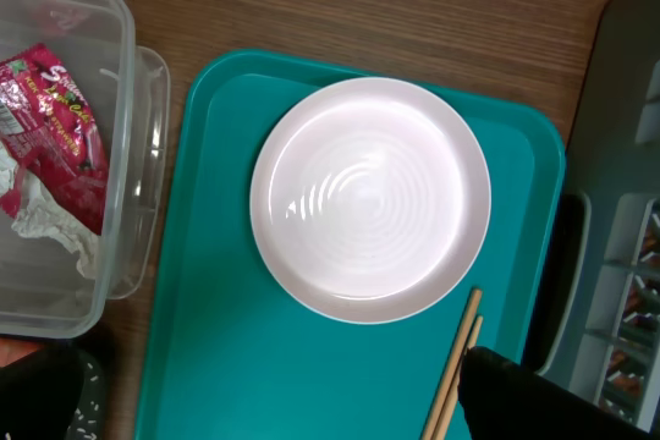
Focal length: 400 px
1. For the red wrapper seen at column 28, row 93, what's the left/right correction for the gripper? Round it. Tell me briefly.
Close to 17cm left.
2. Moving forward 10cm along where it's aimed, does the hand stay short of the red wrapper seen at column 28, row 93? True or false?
True
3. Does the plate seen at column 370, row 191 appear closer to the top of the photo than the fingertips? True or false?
True.
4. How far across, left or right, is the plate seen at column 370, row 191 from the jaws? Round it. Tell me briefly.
8cm right or so.
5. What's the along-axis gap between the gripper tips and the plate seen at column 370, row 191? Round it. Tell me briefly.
22cm ahead.
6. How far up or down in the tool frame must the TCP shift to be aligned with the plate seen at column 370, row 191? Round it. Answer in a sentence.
You'd move 5cm down.
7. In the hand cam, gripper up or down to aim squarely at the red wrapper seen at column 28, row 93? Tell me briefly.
Up.
